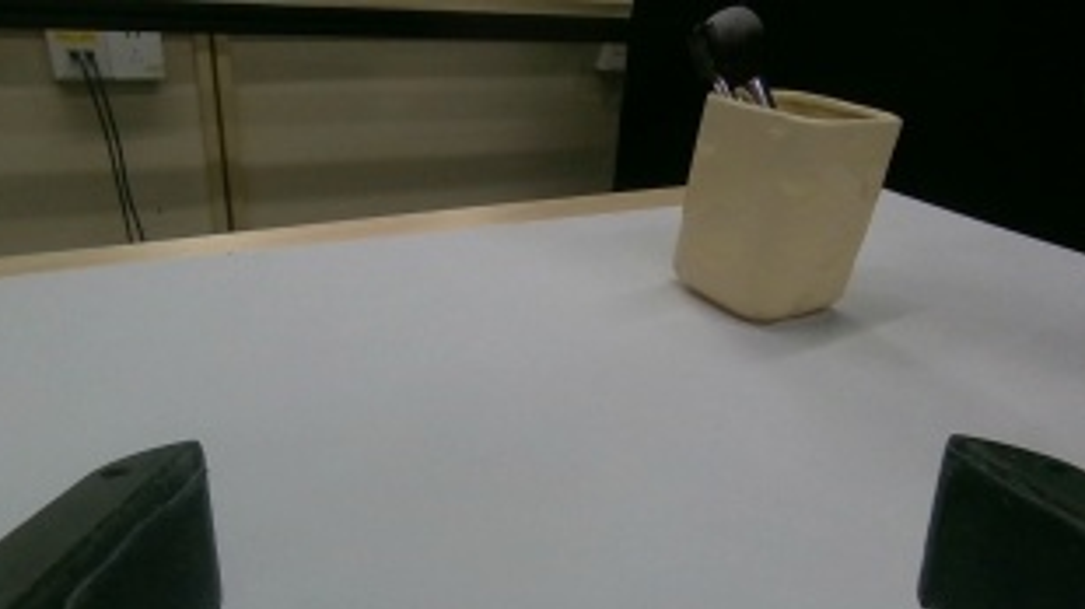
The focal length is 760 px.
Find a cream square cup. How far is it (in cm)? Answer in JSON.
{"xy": [789, 166], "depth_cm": 37.1}
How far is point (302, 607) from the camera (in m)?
0.221
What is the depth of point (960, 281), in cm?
50.4
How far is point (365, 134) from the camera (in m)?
1.572
